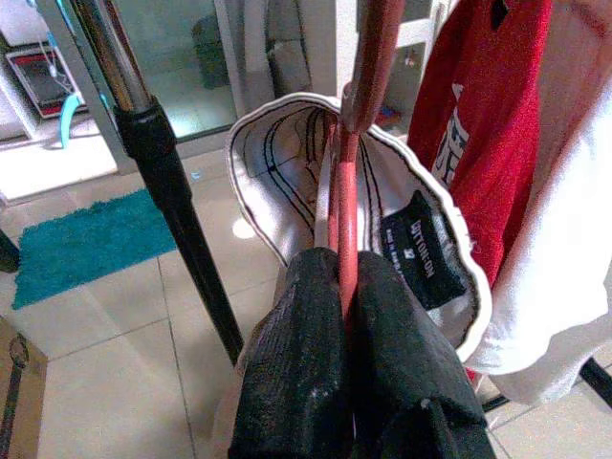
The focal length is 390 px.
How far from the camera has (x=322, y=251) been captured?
9.2cm

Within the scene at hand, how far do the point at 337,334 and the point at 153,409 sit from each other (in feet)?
3.02

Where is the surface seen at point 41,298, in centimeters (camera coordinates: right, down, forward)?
(-74.2, 19.4, 106.8)

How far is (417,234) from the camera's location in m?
0.12

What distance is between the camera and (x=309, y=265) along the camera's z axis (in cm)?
8.2

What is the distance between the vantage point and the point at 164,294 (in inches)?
40.52

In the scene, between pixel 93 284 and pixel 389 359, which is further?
pixel 93 284

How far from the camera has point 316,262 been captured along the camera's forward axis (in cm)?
8.4

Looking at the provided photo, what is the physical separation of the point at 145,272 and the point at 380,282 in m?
1.12

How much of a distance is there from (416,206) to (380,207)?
15 mm

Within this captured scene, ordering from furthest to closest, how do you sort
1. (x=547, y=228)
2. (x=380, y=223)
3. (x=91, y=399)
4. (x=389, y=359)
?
(x=91, y=399), (x=547, y=228), (x=380, y=223), (x=389, y=359)

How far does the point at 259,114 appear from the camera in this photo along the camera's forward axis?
0.15 meters

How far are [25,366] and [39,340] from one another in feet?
0.43

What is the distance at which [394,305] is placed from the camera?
7.0 cm

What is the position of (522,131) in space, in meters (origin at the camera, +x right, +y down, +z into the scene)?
(0.103, -0.047, 0.187)

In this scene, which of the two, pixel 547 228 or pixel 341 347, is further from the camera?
pixel 547 228

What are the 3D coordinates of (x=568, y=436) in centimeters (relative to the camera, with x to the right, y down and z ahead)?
(50.6, 40.5, 75.2)

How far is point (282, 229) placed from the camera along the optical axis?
0.532 ft

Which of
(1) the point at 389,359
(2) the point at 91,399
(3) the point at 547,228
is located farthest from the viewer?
(2) the point at 91,399

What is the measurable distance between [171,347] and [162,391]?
0.338 ft

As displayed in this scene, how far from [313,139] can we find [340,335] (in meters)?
0.10

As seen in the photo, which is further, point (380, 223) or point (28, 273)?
point (28, 273)

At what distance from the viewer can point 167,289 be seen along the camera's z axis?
1.04 m
